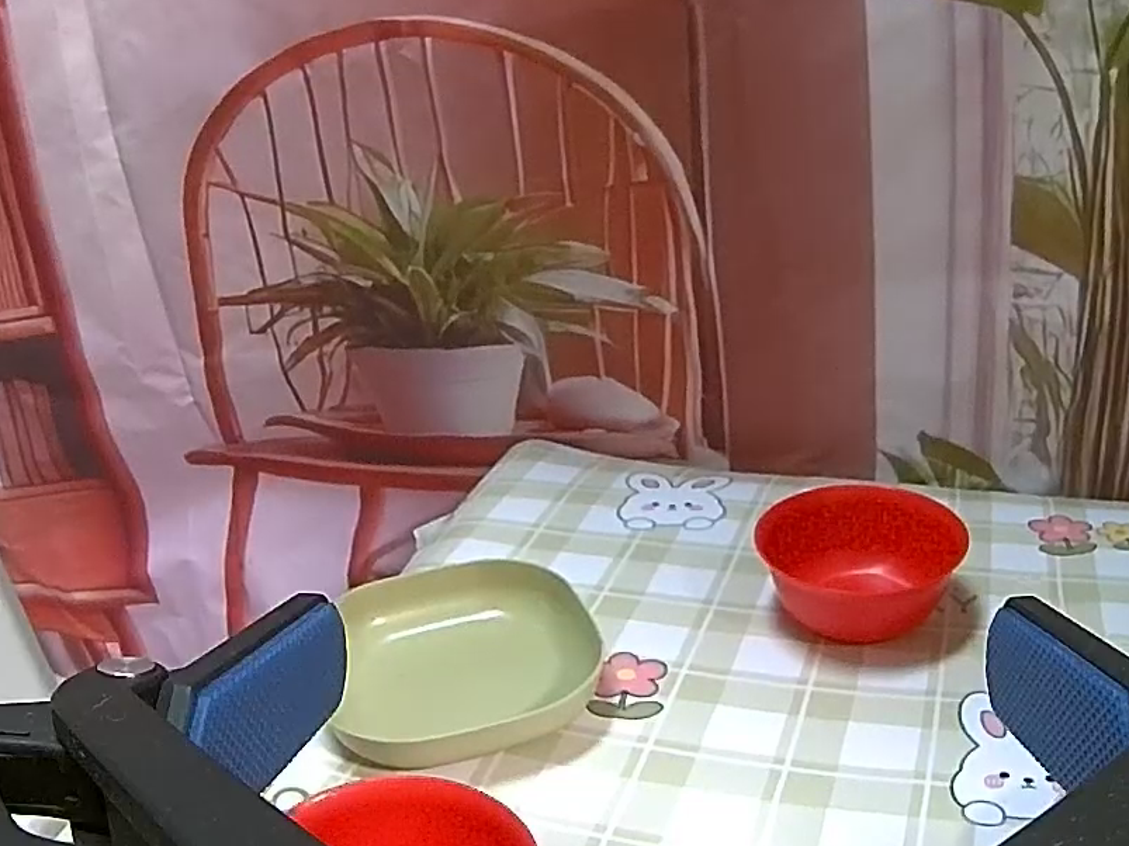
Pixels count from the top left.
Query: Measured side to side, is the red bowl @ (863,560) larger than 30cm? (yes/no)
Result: no
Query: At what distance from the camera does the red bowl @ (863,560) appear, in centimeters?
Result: Maybe 61.3cm.
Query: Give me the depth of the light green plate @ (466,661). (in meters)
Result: About 0.552m from the camera.
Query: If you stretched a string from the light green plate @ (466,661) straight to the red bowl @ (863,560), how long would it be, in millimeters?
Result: roughly 239mm
